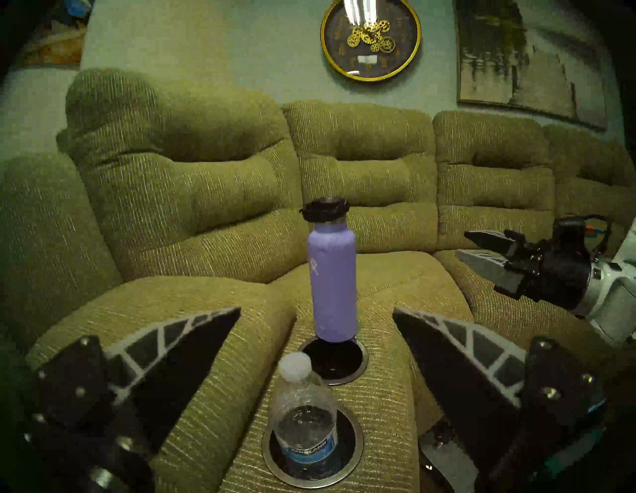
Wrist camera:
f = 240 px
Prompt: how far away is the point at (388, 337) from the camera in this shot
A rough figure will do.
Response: 16 inches

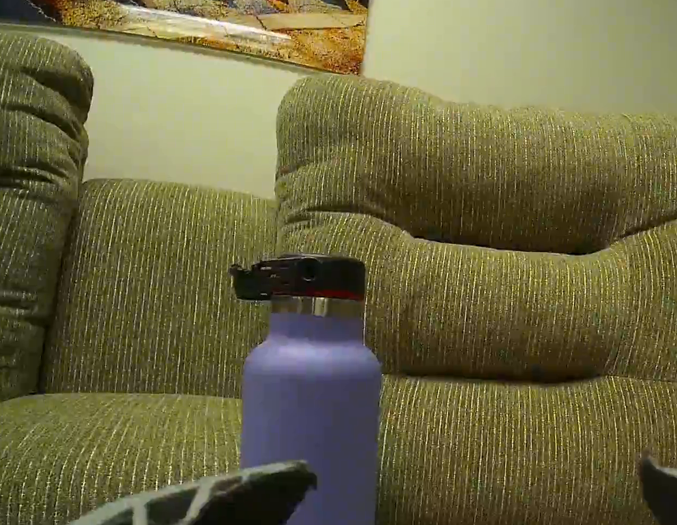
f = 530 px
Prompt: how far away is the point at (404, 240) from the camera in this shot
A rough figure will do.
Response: 30 inches

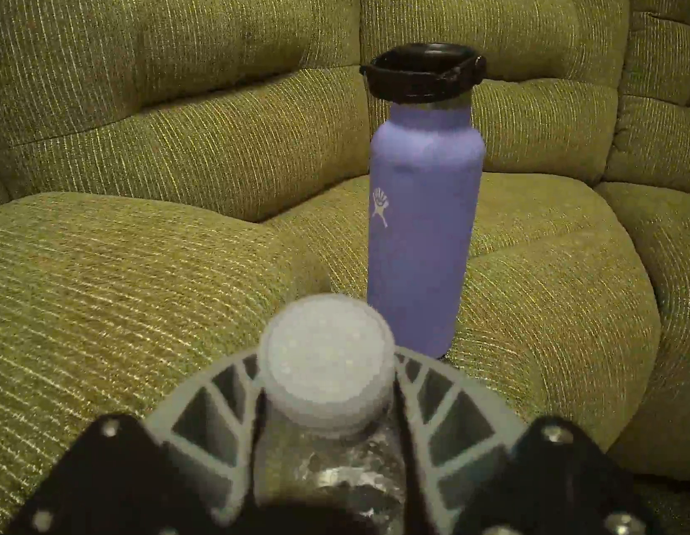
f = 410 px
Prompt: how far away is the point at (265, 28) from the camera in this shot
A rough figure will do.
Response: 23 inches

